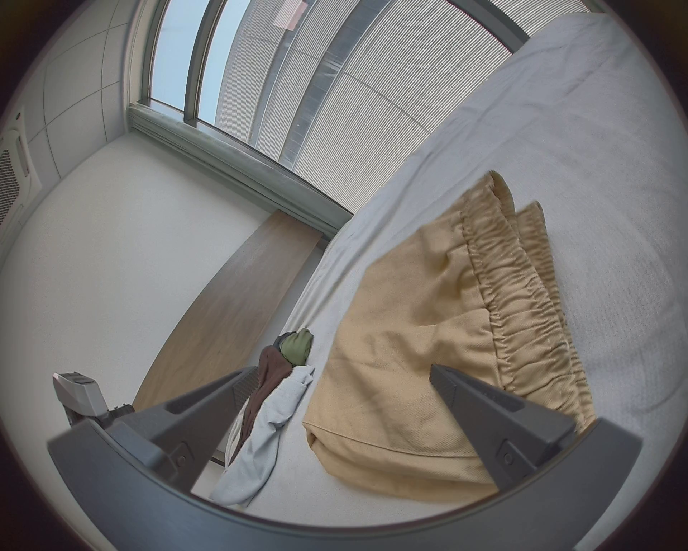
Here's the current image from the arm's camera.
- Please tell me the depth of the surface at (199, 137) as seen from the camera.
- 35.6 in.
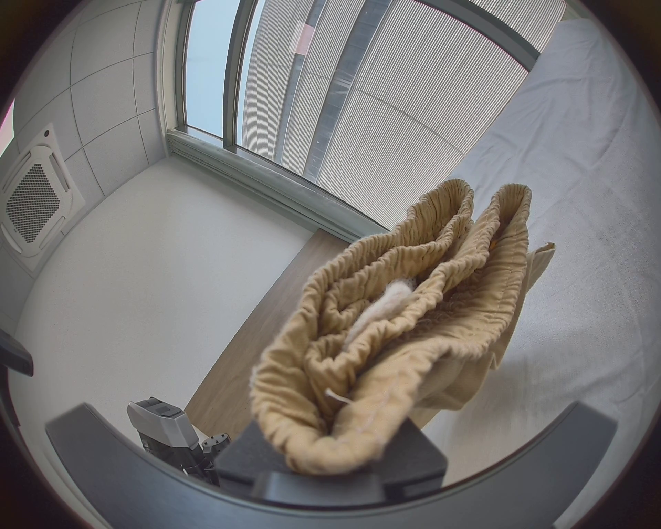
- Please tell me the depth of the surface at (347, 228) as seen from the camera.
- 49.7 in.
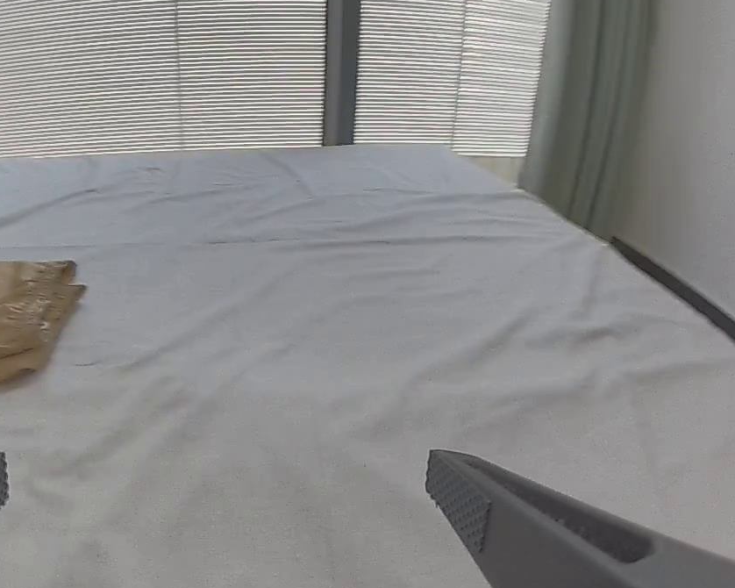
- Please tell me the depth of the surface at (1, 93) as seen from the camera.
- 40.6 in.
